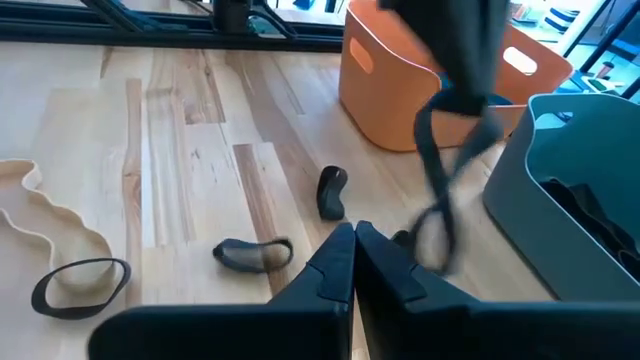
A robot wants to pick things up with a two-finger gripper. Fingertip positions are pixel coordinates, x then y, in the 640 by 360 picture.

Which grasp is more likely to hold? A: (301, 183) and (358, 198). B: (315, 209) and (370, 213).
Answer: A

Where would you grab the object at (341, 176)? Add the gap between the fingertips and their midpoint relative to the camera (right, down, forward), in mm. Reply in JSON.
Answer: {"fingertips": [[306, 198], [353, 190]], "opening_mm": 50, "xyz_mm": [5, 13, 319]}

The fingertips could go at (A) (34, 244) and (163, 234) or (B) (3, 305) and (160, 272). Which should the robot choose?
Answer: B

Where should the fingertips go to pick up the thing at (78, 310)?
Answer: [[74, 337], [99, 257]]

